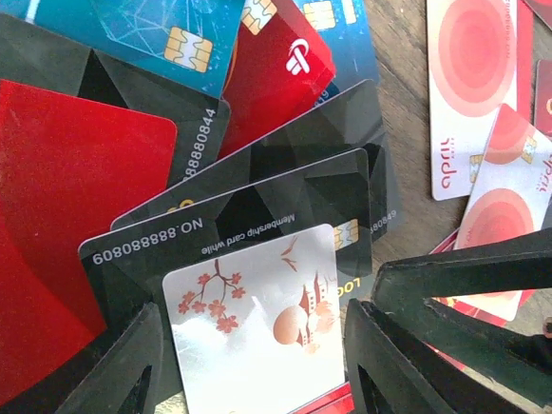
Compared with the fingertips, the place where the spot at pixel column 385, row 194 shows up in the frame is higher.
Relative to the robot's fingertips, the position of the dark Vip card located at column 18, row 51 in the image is higher.
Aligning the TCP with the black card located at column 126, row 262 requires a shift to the left.
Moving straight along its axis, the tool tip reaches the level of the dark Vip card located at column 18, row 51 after 1.1 cm.
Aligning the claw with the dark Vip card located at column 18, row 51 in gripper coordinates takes 5.0 cm left and 6.5 cm up.
